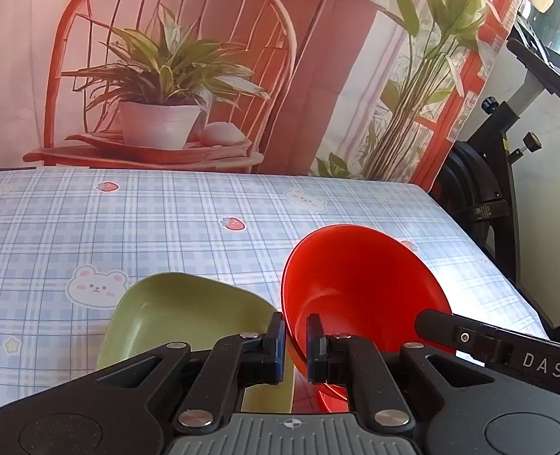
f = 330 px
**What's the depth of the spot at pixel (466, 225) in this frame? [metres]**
0.789 m

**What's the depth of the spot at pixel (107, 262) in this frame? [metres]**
0.299 m

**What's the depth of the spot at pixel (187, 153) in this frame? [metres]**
0.547 m

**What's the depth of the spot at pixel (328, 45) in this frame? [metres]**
0.490 m

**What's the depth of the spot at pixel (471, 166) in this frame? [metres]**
0.780 m

